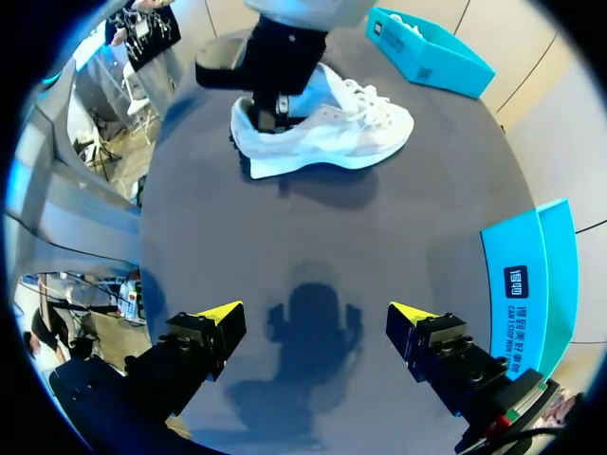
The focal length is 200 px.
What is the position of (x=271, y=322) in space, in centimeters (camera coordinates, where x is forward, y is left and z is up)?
(25.3, 6.3, -12.5)

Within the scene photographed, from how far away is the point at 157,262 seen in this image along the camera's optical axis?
265mm

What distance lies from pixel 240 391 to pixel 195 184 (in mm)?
356

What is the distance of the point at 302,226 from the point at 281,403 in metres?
0.28

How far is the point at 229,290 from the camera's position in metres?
0.26

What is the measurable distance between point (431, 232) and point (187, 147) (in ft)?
1.57

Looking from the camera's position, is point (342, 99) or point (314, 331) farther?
point (314, 331)

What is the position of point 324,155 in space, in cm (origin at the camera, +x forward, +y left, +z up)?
(27.3, -1.1, 11.1)

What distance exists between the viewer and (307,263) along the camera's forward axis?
27.2 centimetres

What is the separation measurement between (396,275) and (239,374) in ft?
0.93

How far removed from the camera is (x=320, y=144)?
245 millimetres

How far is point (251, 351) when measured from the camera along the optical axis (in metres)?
0.24

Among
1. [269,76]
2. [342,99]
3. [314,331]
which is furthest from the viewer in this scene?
[314,331]

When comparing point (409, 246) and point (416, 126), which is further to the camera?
point (416, 126)

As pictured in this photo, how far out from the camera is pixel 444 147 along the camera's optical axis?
1.060 feet

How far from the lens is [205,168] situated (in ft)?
0.99

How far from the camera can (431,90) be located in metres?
0.37

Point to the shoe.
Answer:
(332,133)
